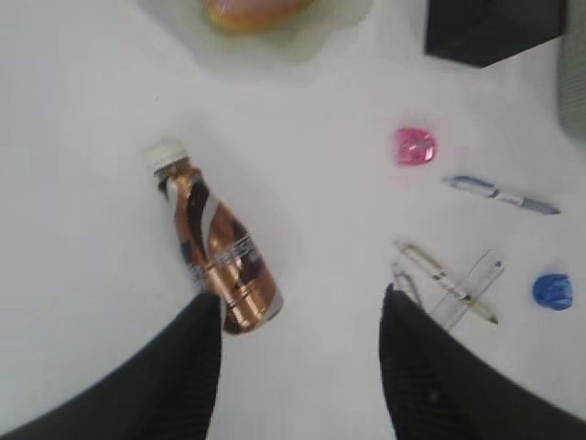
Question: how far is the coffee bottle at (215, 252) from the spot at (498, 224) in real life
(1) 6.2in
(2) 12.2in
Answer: 2

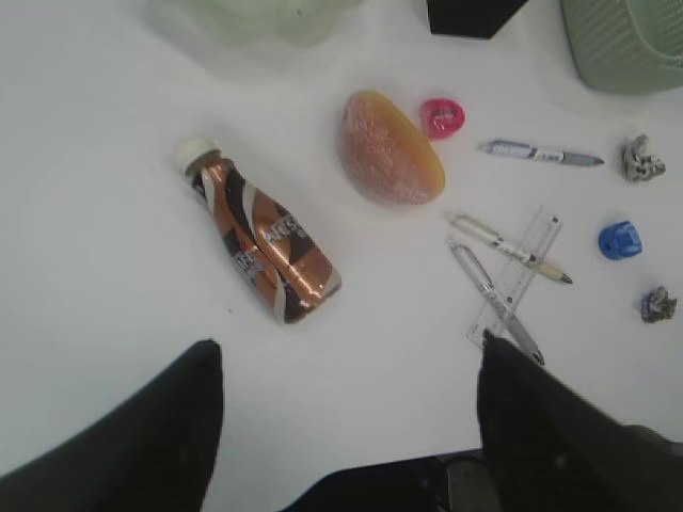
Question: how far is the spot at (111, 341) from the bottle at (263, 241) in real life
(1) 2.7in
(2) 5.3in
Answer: 2

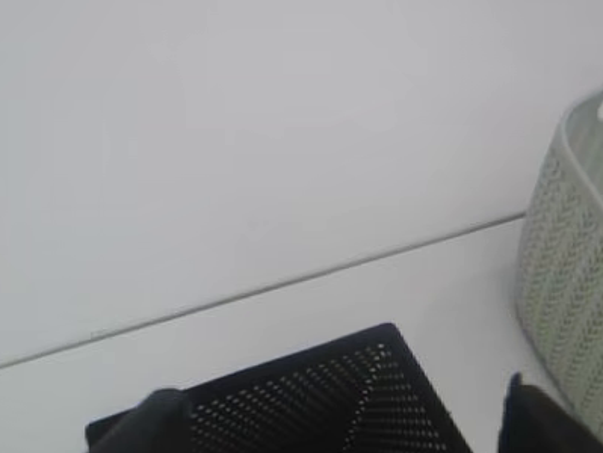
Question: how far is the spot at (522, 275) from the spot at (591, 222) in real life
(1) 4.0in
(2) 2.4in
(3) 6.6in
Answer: 2

